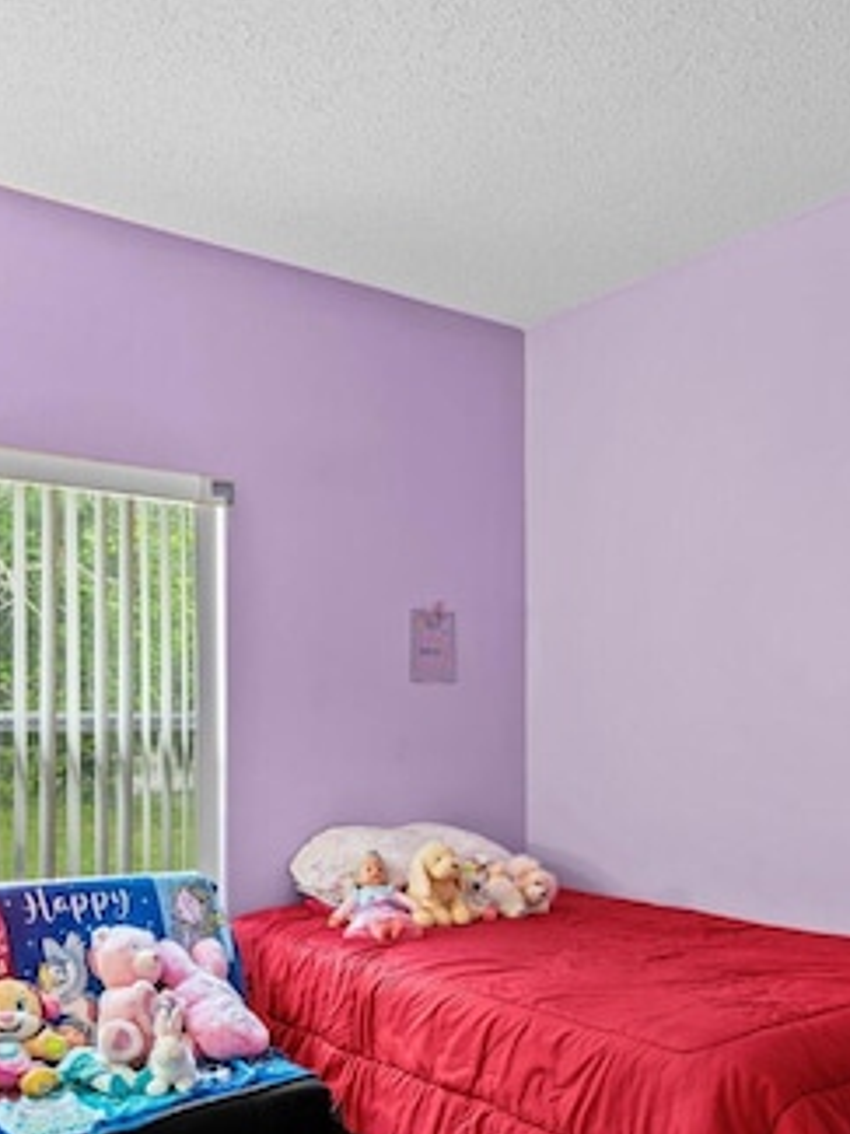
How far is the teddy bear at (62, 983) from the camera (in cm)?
294.3
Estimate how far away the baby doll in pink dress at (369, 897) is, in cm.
346.7
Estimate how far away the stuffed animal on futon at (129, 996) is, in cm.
290.3
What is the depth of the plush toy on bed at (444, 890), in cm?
349.8
